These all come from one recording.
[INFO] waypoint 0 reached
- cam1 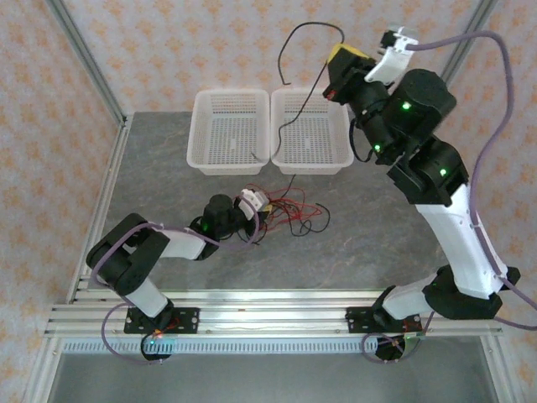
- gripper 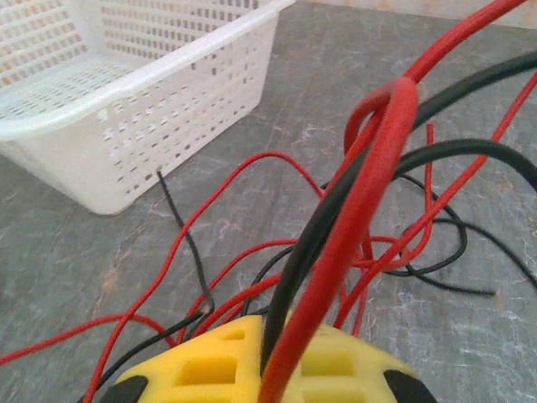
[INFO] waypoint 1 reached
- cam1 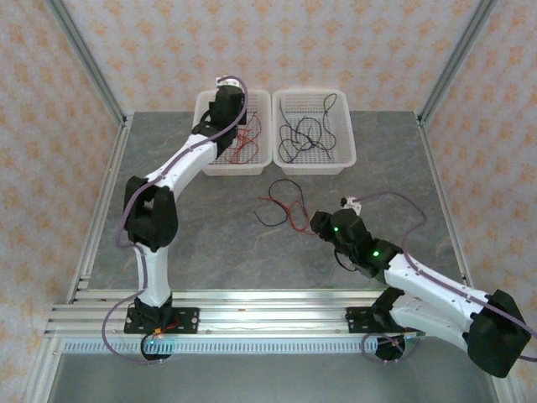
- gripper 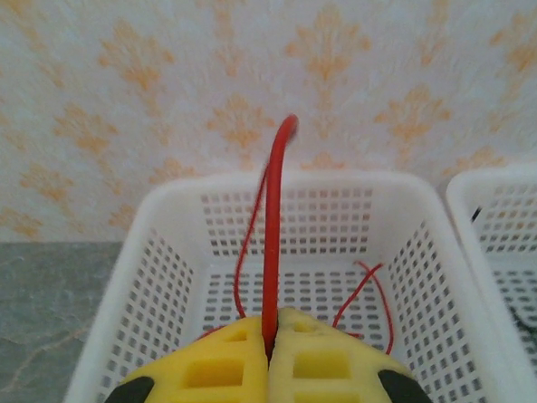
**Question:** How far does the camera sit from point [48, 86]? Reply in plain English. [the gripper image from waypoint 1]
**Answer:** Roughly 28.6cm.

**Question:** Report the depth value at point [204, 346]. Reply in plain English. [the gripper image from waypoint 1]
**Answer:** It's roughly 7.4cm from the lens.

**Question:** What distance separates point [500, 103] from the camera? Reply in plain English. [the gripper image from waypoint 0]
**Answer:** Its depth is about 33.9cm.

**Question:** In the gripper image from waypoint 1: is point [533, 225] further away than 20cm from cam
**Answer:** yep

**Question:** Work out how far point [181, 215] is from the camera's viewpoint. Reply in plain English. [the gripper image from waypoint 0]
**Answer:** Around 26.3cm.

